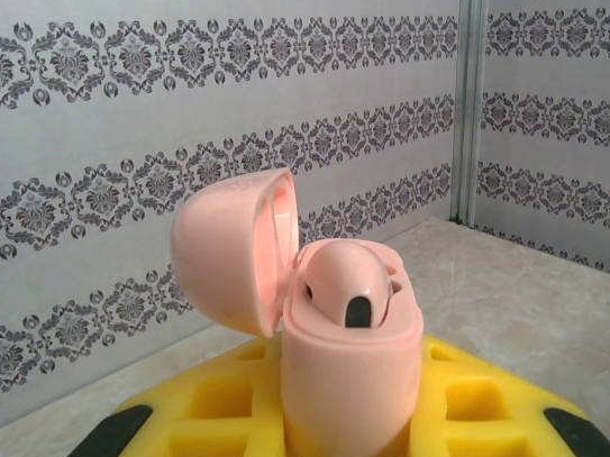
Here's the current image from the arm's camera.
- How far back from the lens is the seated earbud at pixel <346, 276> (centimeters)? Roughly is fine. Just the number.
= 6
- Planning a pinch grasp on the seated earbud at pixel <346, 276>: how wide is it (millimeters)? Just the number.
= 12
